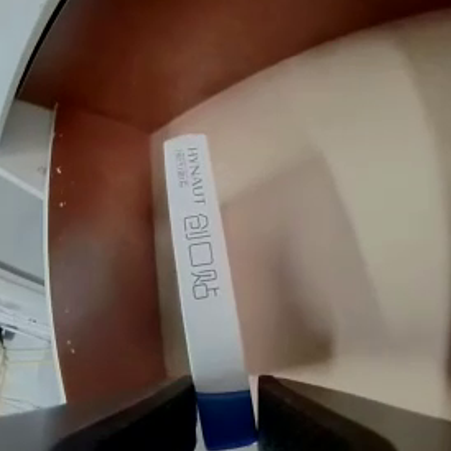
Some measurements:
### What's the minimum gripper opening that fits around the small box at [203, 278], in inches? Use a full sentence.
The small box at [203, 278] is approximately 0.8 in in width.

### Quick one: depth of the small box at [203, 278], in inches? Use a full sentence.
The small box at [203, 278] sits 3.9 in from the camera.

